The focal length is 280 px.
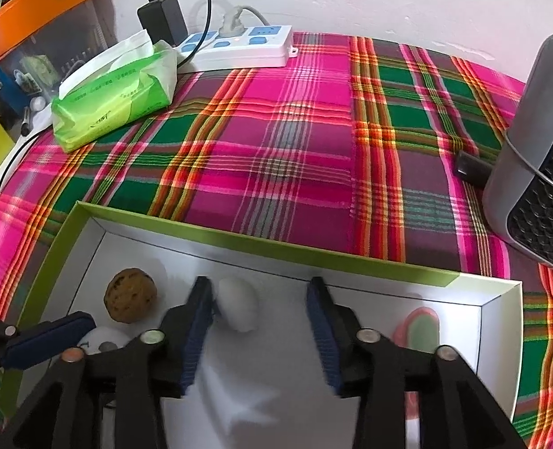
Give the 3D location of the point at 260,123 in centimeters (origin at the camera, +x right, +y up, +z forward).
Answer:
(-1.2, 7.8, 20.3)

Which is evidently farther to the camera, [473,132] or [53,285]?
[473,132]

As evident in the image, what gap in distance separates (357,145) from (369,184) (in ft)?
0.12

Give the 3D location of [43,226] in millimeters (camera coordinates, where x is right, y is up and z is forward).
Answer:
(-199, -3, 174)

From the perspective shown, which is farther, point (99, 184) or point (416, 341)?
point (99, 184)

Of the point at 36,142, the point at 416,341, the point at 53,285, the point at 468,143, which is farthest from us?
the point at 36,142

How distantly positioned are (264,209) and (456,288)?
0.11 m

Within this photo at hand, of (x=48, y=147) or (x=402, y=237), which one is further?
(x=48, y=147)

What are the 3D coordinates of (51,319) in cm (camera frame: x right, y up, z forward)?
(-13.5, -6.0, 11.7)

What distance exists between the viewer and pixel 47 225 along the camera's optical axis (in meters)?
0.17

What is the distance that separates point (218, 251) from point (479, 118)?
261 millimetres

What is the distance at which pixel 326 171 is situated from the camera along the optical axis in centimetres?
17.1

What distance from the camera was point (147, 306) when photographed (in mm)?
121

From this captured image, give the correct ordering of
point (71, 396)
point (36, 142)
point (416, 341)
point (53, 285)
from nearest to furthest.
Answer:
point (71, 396), point (416, 341), point (53, 285), point (36, 142)

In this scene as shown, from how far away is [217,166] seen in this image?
0.18 m

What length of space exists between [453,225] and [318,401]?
125mm

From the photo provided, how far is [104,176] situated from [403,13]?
40.9 cm

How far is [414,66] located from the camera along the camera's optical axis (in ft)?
0.81

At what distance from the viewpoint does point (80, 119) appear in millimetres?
203

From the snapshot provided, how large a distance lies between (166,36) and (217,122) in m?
0.17

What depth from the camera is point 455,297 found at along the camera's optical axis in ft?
0.36

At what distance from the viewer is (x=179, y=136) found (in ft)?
0.67

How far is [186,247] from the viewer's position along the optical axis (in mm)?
138
